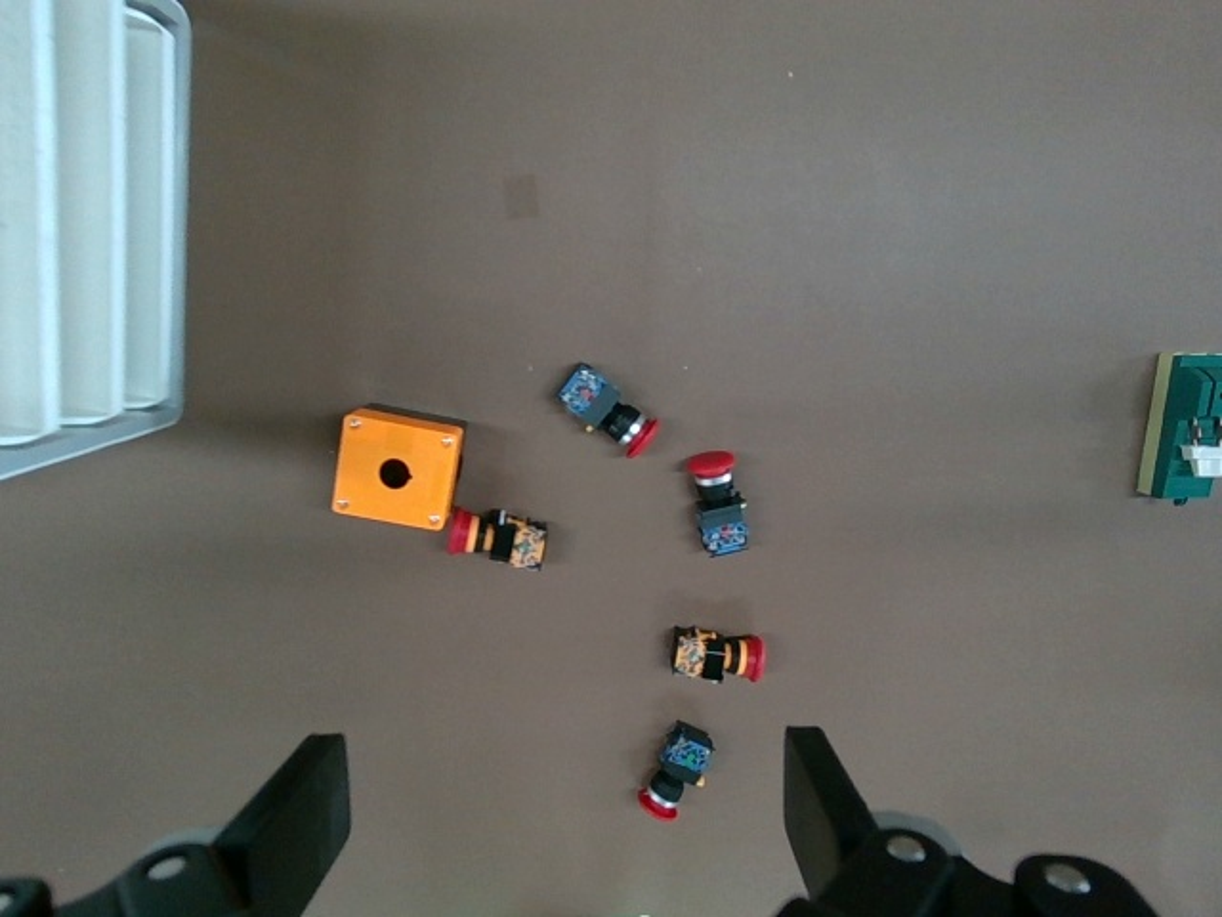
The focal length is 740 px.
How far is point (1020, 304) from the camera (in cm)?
58.6
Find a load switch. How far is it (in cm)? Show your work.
Location: (1188, 425)
Opposite edges: (1179, 352), (1179, 503)
Size in pixels = 503 − 352 = 151 px
Actual size ≈ 12.4 cm
Depth = focal length × actual size ÷ size in pixels = 740 × 12.4 ÷ 151 = 60.8 cm
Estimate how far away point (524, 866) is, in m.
0.663
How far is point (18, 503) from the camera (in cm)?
55.6
